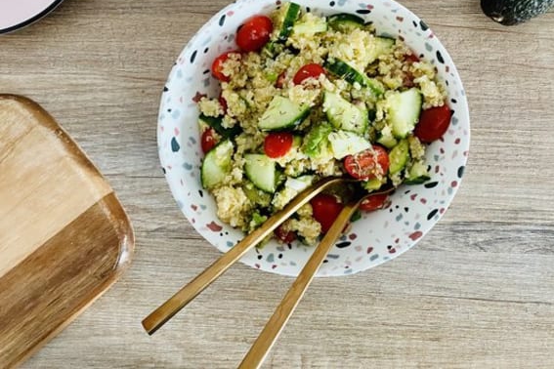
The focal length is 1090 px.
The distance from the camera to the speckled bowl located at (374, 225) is 82.7 centimeters.
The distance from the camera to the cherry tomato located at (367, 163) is 80.1 centimeters.
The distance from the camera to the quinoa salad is 80.0 centimeters.
